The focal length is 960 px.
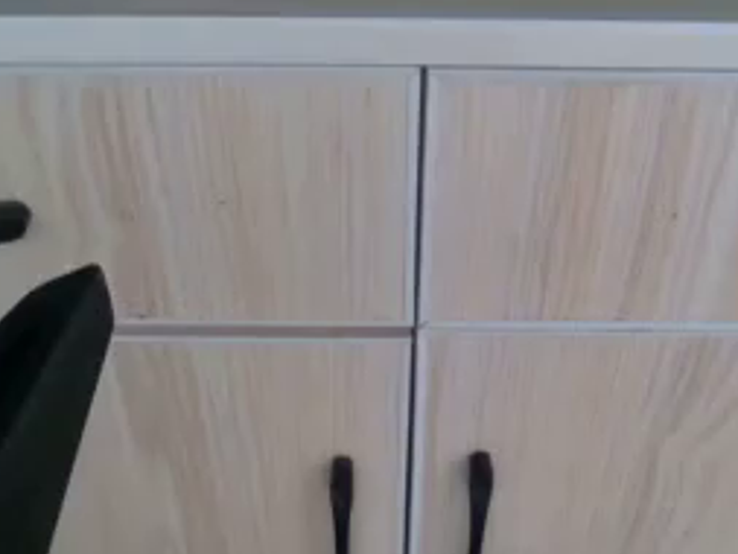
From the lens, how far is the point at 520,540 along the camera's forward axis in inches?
22.74

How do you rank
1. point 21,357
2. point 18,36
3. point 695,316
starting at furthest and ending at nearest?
point 695,316, point 18,36, point 21,357

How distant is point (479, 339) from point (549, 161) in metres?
0.103

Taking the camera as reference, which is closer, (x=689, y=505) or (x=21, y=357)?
(x=21, y=357)

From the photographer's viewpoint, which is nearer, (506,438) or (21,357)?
(21,357)

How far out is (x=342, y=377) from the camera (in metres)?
0.468

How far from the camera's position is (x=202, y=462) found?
51.3 cm

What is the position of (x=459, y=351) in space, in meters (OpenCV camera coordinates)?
(0.044, 0.036, 0.459)

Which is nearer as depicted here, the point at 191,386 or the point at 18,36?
the point at 18,36

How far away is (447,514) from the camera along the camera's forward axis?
55.4 cm

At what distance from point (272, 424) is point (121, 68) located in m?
0.206

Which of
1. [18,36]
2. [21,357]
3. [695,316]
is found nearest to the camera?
[21,357]

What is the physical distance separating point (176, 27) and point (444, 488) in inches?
11.81

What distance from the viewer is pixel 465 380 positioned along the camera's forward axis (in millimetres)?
472

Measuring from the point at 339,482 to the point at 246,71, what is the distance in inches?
9.52

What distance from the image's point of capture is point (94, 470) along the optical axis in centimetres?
51.9

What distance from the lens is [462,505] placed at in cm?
54.8

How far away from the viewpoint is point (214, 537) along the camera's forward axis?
1.861 feet

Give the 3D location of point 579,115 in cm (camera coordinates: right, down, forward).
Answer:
(8.2, -6.3, 37.5)

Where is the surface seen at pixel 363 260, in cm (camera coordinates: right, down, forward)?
(-0.2, -0.6, 41.7)

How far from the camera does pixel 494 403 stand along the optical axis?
48.6cm

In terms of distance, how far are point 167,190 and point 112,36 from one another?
0.064m

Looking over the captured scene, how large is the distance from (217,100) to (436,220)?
102 millimetres
